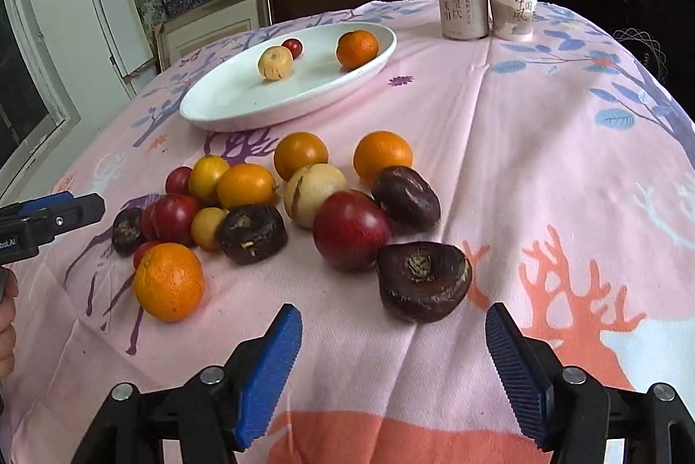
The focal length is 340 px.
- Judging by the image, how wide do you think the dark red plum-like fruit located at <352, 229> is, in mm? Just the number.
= 38
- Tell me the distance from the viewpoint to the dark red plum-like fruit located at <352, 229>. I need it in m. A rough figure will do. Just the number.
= 0.16
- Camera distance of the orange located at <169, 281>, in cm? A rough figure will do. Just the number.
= 15
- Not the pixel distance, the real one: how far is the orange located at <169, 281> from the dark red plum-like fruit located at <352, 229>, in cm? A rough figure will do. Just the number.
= 11
